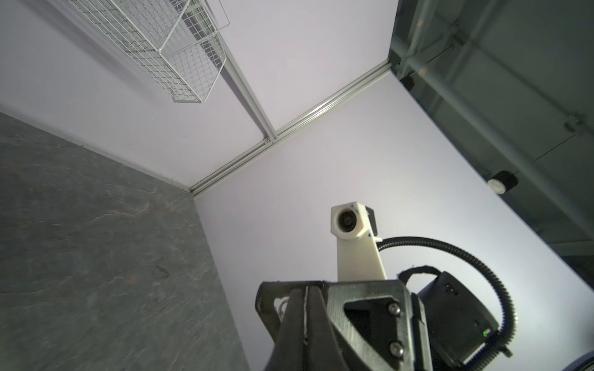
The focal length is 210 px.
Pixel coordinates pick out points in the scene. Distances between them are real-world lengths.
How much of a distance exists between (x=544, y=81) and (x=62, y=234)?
3366 millimetres

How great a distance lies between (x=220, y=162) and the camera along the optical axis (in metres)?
0.84

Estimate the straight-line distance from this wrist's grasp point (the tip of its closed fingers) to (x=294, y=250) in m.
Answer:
0.67

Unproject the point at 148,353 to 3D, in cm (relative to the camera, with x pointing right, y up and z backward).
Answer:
(-27.6, -29.1, -37.8)

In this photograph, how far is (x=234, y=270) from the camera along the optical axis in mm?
740

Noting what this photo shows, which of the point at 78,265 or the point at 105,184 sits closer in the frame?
the point at 78,265

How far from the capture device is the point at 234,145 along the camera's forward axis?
0.80m

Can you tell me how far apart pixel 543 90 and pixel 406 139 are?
2442 millimetres

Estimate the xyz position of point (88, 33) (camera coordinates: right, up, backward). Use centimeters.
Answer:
(-38.7, 25.5, -37.9)

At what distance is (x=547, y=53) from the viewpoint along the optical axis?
75.10 inches

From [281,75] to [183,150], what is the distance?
0.39 meters

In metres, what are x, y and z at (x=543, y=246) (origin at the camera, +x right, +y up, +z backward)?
(0.733, -0.180, -0.627)

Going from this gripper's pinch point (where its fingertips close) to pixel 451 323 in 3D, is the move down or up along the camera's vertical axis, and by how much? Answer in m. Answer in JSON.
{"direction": "down", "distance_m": 0.067}

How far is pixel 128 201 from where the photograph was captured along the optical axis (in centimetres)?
51.6

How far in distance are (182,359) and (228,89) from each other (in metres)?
0.62

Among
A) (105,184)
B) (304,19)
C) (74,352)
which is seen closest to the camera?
(74,352)

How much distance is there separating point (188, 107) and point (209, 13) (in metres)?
0.24

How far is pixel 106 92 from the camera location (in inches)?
18.05

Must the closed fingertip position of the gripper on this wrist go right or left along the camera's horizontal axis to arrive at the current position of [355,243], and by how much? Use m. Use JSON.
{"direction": "right", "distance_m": 0.054}

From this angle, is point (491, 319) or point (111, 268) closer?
point (491, 319)

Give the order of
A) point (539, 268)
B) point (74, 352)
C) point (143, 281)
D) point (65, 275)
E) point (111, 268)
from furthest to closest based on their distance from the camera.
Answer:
1. point (539, 268)
2. point (143, 281)
3. point (111, 268)
4. point (65, 275)
5. point (74, 352)

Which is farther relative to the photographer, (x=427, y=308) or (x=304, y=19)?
(x=304, y=19)

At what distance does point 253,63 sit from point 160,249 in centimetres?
51.8

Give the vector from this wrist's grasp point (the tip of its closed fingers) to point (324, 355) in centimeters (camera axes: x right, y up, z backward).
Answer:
(0.8, 0.4, 3.4)

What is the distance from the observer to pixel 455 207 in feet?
2.30

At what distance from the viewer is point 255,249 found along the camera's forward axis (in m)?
0.76

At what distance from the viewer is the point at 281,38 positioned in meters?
0.56
